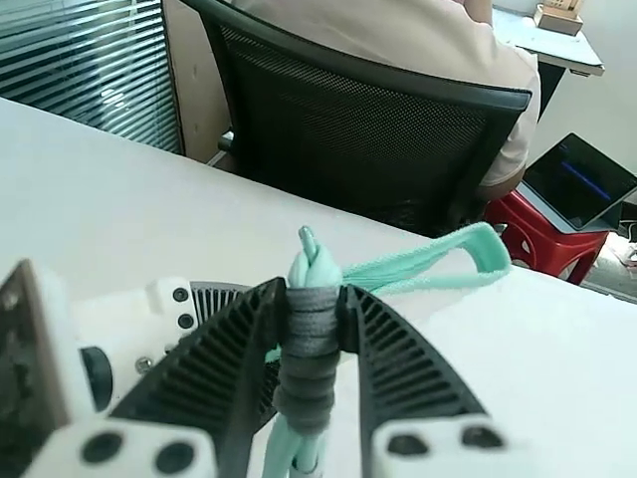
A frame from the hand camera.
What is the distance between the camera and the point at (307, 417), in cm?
14.0 cm
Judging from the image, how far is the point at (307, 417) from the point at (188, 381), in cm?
5.9 cm
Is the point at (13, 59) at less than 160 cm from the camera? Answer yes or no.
yes
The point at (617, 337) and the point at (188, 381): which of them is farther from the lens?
the point at (617, 337)
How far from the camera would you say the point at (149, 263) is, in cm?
44.9 cm
